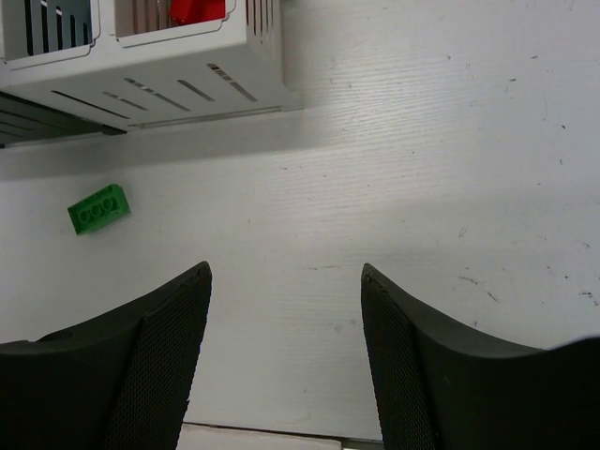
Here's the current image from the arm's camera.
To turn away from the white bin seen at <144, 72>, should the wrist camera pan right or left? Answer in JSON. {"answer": "right"}
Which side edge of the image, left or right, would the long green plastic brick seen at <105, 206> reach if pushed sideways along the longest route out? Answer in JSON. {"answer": "right"}
